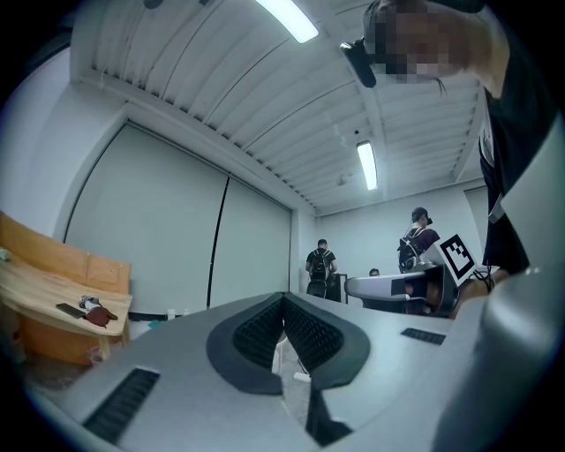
depth to the black backpack at (320, 265)	2.13 m.
the spot at pixel (321, 187) camera distance	2.90 m.
the spot at pixel (234, 190) camera range	2.09 m.
